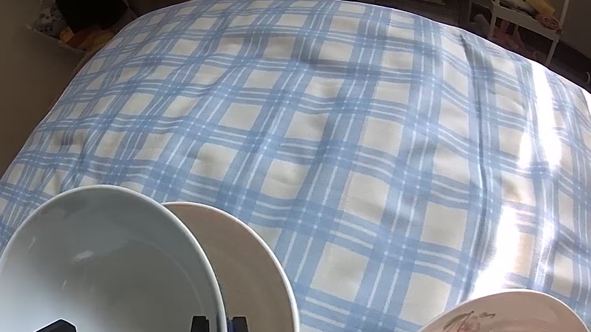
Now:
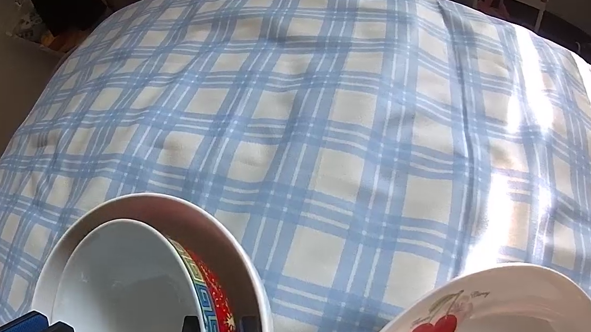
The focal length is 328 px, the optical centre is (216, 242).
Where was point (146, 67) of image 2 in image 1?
[177, 76]
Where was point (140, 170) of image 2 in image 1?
[173, 179]
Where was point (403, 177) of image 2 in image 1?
[423, 203]
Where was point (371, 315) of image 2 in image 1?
[388, 329]
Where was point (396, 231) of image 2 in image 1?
[414, 254]
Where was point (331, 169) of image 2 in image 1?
[359, 192]
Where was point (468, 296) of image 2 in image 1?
[477, 317]
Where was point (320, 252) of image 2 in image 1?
[346, 269]
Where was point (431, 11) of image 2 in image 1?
[454, 44]
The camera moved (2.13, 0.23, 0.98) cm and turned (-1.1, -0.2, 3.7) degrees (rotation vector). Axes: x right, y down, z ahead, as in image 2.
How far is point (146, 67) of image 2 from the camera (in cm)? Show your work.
Same point in image 1: (177, 76)
Lens distortion: too large to triangulate
Estimated depth ~ 28.7 cm
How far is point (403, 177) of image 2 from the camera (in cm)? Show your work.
Same point in image 1: (423, 203)
Lens distortion: too large to triangulate
Estimated depth ~ 16.8 cm
